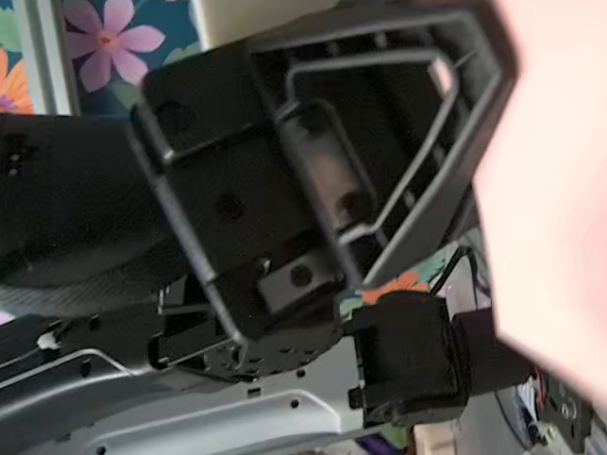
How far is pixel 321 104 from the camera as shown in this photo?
168 millimetres

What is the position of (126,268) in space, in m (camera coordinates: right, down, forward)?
(-0.053, 0.011, 0.248)

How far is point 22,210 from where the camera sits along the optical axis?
0.25m

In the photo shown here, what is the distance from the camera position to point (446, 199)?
0.14 metres

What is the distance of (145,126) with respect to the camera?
18.2cm

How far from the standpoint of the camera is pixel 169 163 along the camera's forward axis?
179 millimetres

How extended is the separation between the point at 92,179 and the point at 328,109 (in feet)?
0.37

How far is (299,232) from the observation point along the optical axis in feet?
0.60

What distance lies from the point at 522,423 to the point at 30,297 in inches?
16.97

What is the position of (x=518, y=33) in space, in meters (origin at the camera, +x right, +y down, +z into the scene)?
(0.037, -0.032, 0.106)

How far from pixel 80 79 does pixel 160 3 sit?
0.341 feet

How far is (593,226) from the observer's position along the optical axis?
104mm

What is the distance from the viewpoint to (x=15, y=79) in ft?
2.37

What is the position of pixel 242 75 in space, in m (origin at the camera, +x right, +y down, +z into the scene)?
(-0.014, -0.037, 0.178)

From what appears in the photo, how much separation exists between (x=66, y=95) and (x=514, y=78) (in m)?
0.65

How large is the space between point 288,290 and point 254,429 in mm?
260

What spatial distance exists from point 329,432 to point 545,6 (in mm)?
378

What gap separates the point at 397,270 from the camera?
16.9 centimetres
